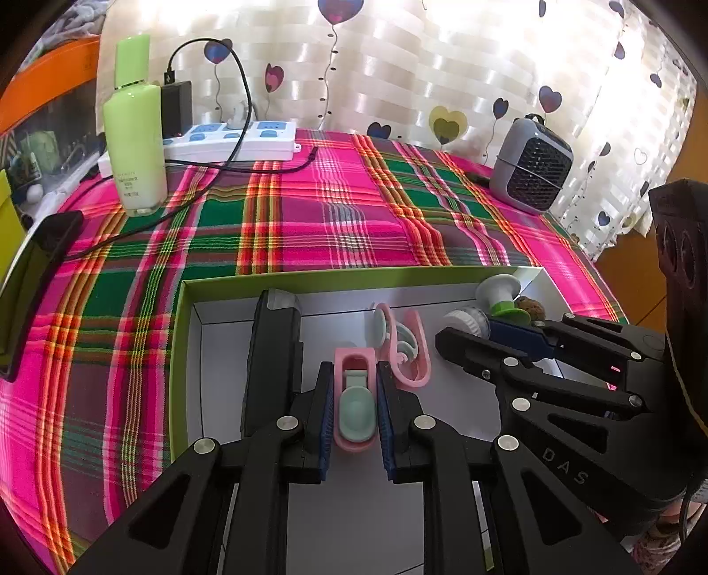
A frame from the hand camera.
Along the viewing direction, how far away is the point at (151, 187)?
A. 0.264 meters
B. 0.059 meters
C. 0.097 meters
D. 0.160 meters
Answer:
D
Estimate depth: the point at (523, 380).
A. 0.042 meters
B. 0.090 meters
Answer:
B
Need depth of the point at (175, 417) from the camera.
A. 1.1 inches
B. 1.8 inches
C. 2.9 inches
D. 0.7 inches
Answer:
C
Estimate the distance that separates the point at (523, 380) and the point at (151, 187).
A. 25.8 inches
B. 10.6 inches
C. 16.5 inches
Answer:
B
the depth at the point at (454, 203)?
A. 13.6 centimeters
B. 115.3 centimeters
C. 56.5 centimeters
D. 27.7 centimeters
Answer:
D
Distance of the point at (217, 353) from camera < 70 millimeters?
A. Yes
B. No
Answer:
B
